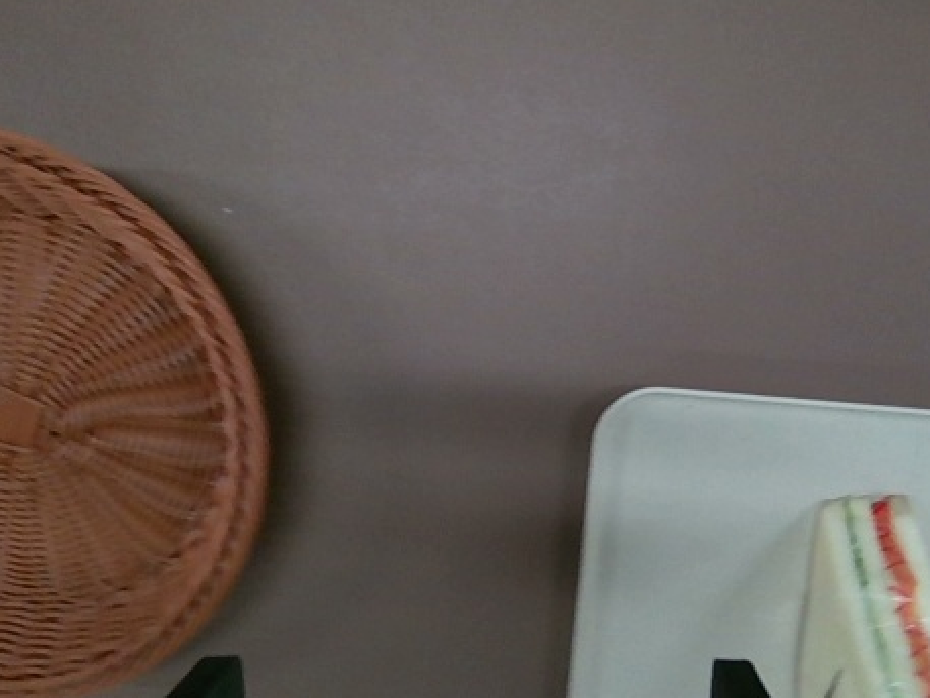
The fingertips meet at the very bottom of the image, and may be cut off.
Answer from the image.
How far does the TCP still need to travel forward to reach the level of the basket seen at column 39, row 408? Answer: Roughly 26.3cm.
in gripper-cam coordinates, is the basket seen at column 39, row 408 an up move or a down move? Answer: Up.
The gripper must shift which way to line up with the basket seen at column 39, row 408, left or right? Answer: Left.
